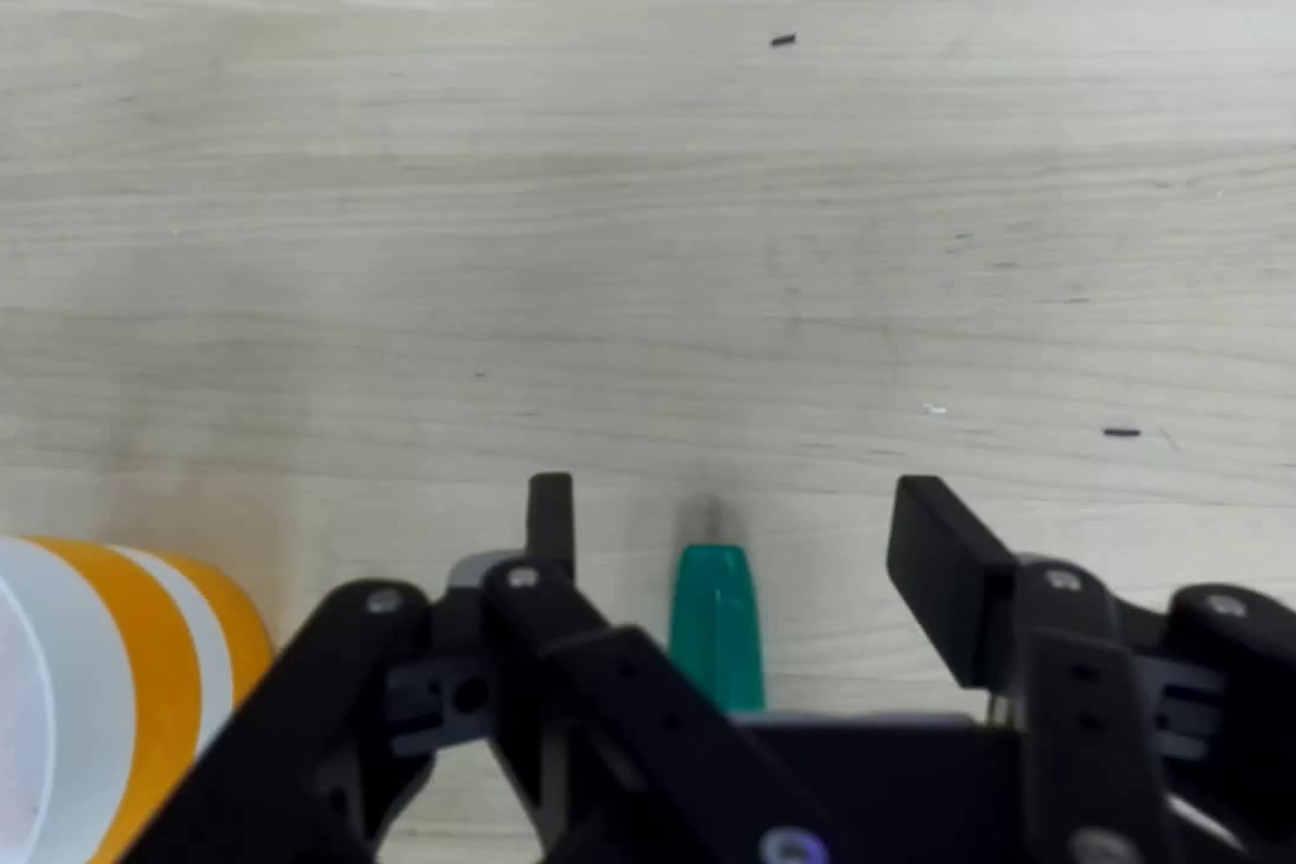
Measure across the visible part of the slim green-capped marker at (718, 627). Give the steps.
Physical size: about 2.0 cm
Opposite edges: (670, 630), (758, 625)
Size in pixels = sqrt((758 - 670)^2 + (630 - 625)^2) = 88 px
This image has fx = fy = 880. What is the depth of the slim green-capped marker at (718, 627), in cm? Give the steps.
Depth = focal length * physical size / size in pixels = 880 * 2.0 / 88 = 20.0 cm
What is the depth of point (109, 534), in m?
0.227
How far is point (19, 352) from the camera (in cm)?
23.8
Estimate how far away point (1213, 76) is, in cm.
21.7
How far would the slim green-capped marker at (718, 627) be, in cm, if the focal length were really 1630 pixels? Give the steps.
Depth = focal length * physical size / size in pixels = 1630 * 2.0 / 88 = 37.0 cm
